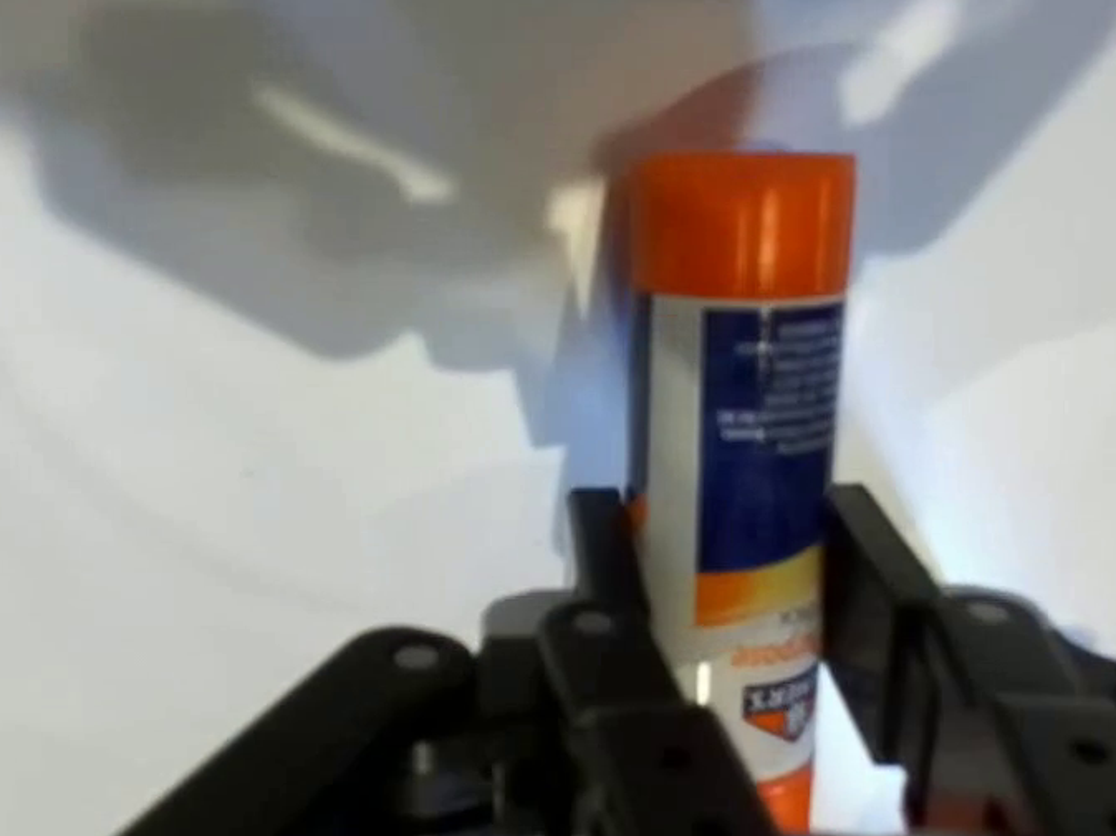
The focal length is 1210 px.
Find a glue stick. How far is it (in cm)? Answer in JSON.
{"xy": [757, 394], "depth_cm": 14.8}
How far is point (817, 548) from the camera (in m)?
0.16
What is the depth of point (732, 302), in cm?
14.6
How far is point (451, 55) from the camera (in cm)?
15.2
